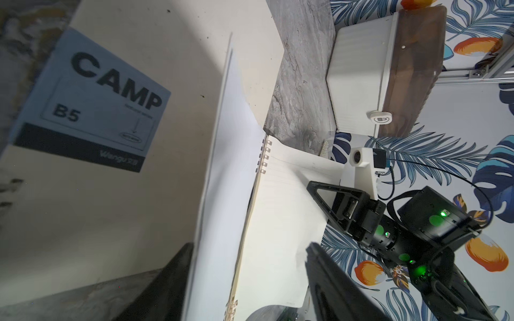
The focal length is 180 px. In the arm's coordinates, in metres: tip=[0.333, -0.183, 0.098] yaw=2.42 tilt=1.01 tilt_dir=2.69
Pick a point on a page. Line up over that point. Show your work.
Page: pixel (286, 223)
Spot straight below the gripper: (163, 207)
Offset right in the image: about 0.195 m
Offset up in the image: about -0.116 m
Image right, in the arm's axes = (cos(yaw), sin(yaw)) = (cos(2.42), sin(2.42)) = (-0.751, 0.661)
Image up, in the arm's axes = (-sin(yaw), cos(yaw)) = (-0.661, -0.751)
Move = offset right * image right + offset up * image up = 0.195 * (-0.751, 0.661) + (-0.116) * (-0.661, -0.751) = (-0.070, 0.216) m
Target = tip + move = (0.333, -0.183) + (-0.070, 0.216) = (0.263, 0.033) m
Length of the move = sqrt((-0.070)^2 + 0.216^2) = 0.227 m
Lined up before the move (within 0.02 m)? 0.227 >= 0.02, so no
